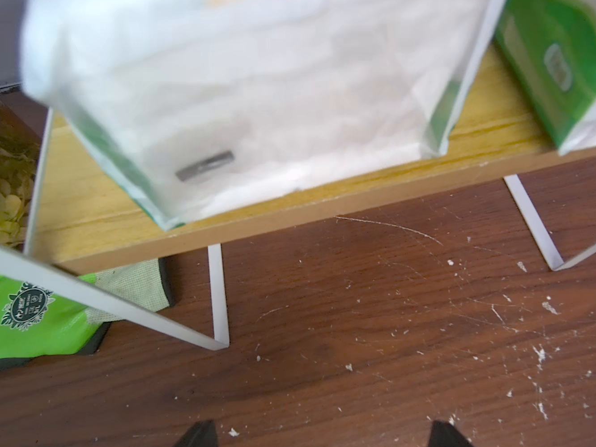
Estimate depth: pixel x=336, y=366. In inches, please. Roughly 8.8 in.
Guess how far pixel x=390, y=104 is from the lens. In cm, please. Looks like 7.7 cm.
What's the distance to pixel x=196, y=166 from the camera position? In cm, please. 7.9 cm or so.
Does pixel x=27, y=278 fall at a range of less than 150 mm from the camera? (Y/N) Y.
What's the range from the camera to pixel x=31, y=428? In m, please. About 0.229 m from the camera.
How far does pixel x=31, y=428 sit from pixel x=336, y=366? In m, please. It's about 0.240 m.
